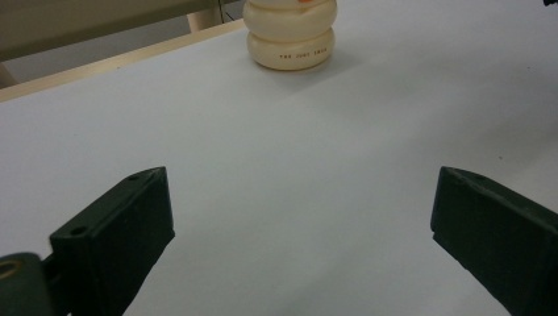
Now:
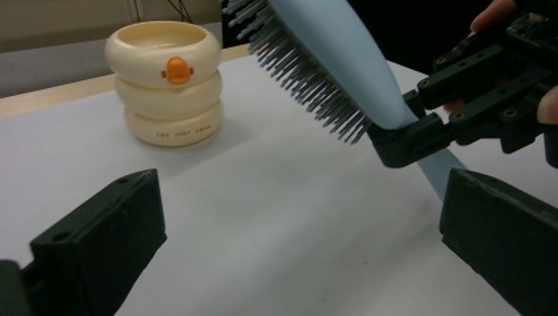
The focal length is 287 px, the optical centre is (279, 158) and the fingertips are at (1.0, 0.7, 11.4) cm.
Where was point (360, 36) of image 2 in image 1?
out of view
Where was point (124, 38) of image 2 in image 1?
out of view
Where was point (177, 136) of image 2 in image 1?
[298, 57]
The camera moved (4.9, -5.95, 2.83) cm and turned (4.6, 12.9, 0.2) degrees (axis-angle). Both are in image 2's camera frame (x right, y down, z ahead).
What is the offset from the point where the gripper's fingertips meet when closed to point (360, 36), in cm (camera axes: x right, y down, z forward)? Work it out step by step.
Match in image 1: out of view, so can't triangulate
Estimated depth ≈ 13.0 cm
Right of the camera = (x - centre x) · depth / focal length = (360 - 279) · 13.0 / 287 = 3.7 cm
Down from the camera = (y - centre y) · depth / focal length = (36 - 158) · 13.0 / 287 = -5.5 cm
From the fingertips = (right, down, depth) - fingertips = (3.7, -5.5, 13.0) - (1.0, 0.7, 11.4) = (2.7, -6.2, 1.6) cm
Would closing now pinch that exact spot? no
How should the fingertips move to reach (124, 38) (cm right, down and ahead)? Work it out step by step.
Match in image 1: out of view, so can't triangulate
Estimated depth ≈ 26.5 cm
Right of the camera ≈ -14.5 cm
Down from the camera ≈ -11.2 cm
From the fingertips = (right, down, depth) - fingertips = (-14.5, -11.2, 26.5) - (1.0, 0.7, 11.4) = (-15.5, -11.9, 15.1) cm
Would closing now pinch that exact spot? no
